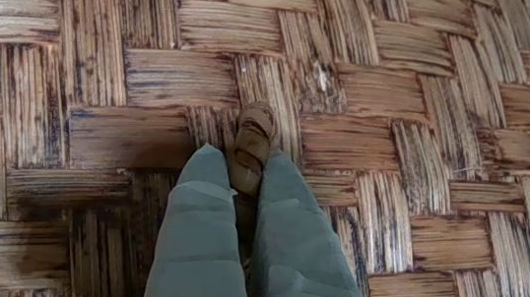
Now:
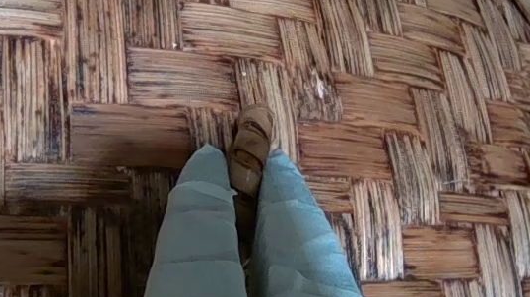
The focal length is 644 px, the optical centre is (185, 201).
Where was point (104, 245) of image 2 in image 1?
moved
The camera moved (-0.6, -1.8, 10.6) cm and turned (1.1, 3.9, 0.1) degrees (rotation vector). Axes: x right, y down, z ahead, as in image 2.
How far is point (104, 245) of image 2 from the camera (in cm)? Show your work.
In image 1: it moved, so can't triangulate
Depth by eye: about 13.1 cm
